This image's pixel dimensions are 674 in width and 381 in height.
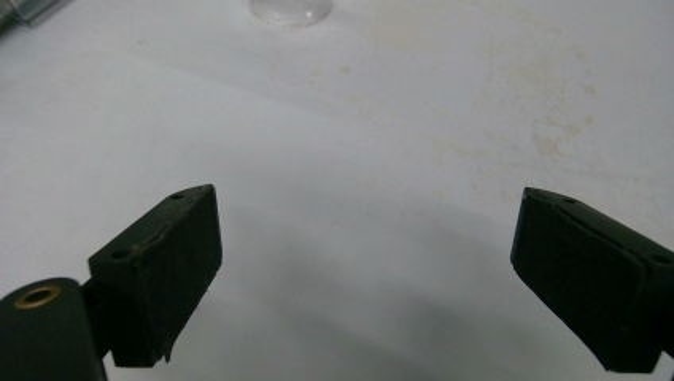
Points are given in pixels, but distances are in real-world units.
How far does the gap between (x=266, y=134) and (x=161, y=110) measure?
0.052 meters

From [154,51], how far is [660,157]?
0.255 meters

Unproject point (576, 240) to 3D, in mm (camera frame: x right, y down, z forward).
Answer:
(49, 10, 71)

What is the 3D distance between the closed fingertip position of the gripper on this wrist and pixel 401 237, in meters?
0.031

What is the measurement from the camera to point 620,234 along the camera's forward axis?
66 millimetres

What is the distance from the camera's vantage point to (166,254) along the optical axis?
0.065 metres

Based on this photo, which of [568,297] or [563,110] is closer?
[568,297]

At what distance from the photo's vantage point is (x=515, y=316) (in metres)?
0.123

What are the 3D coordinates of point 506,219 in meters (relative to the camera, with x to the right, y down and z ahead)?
(0.070, 0.012, 0.141)

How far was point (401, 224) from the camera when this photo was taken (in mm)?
138

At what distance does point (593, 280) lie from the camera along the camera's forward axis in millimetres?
67

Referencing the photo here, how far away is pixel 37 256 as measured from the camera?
4.92 inches

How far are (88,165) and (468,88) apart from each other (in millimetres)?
181

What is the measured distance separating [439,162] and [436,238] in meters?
0.037

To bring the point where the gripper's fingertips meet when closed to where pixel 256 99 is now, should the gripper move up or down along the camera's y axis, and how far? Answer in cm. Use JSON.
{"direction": "up", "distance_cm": 5.1}

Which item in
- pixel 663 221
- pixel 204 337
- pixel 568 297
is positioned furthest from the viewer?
pixel 663 221

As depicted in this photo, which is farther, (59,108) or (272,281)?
(59,108)

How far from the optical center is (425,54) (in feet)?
0.620

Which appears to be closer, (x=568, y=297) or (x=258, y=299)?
(x=568, y=297)

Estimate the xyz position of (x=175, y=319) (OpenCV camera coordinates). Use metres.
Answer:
(-0.031, 0.025, 0.067)

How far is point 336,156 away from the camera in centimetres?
15.3

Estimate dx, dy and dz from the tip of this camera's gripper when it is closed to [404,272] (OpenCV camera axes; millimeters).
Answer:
(17, 24, 17)

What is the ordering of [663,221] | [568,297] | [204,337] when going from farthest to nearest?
1. [663,221]
2. [204,337]
3. [568,297]

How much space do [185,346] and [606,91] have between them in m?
0.230

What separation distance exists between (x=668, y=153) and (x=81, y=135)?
0.270m

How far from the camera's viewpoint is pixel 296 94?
0.170 m

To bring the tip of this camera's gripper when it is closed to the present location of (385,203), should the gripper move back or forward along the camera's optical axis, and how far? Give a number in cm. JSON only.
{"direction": "forward", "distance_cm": 3.0}
